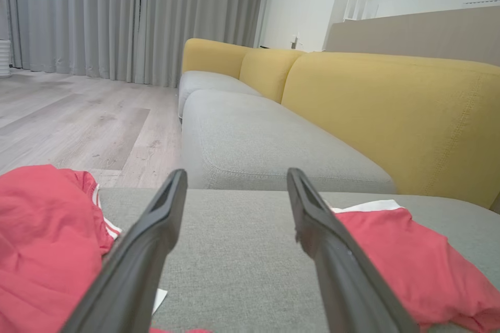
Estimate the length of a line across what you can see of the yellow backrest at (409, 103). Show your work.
True size ≈ 41.0 cm
Opposite edges: (397, 186), (417, 57)
Size in pixels = √((417 − 397)² + (186 − 57)²) = 131 px
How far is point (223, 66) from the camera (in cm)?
266.8
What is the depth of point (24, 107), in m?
1.74
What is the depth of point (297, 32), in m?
2.19
